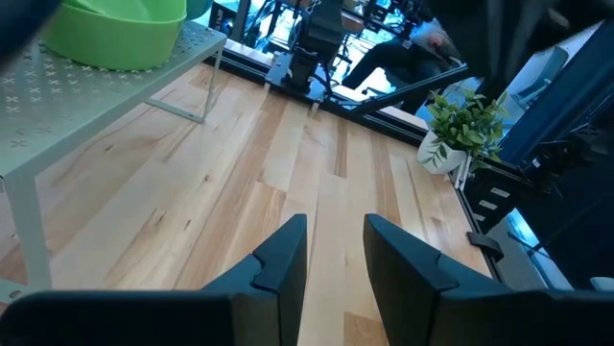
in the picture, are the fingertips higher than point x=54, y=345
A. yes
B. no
A
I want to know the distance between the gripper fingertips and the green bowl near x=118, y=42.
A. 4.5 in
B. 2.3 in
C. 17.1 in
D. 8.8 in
D
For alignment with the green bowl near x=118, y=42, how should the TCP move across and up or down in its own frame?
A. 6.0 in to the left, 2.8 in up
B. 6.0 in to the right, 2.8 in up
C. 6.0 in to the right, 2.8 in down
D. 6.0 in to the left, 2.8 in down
A
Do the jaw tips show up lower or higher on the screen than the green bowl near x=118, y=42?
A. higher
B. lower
B
